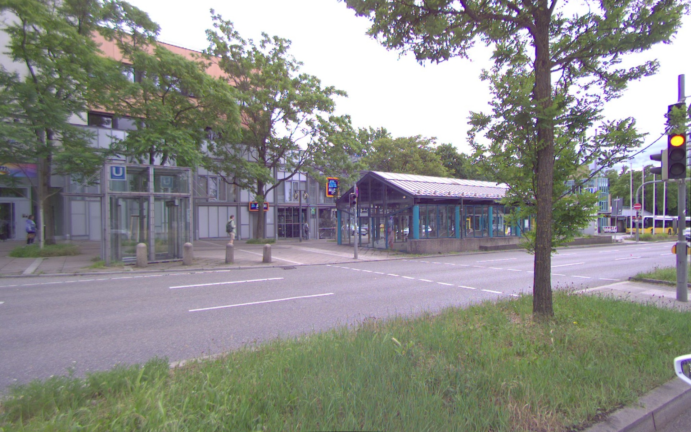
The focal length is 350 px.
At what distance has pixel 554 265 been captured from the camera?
40.9 ft

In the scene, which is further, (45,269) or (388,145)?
(388,145)

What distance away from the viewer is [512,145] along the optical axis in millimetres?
5167

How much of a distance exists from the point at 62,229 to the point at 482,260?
998 inches

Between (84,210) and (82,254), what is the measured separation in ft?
35.7

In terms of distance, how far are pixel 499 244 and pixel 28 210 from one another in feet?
96.3

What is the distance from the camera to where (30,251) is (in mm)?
14444

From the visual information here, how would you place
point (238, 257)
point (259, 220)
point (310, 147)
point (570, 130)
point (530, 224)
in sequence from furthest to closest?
point (259, 220)
point (310, 147)
point (238, 257)
point (530, 224)
point (570, 130)

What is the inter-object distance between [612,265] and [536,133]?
35.6 ft

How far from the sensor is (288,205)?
37200 mm

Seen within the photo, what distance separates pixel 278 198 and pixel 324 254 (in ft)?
53.3

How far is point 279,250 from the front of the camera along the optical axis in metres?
18.3

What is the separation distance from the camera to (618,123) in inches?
166

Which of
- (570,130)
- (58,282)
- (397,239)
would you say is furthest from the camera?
(397,239)

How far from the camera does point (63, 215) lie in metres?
22.8

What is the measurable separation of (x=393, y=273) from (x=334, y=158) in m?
18.7

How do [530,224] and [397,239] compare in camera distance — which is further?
[397,239]

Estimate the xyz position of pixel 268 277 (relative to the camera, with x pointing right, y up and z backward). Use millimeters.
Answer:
(-2223, -1573, -9909)

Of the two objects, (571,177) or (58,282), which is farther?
(58,282)

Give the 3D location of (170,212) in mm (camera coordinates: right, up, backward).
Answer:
(-7114, 234, -14221)

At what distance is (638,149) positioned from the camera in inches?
160

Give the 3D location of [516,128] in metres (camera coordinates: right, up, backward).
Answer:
(1.97, 1.01, -4.13)

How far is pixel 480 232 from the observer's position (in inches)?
889
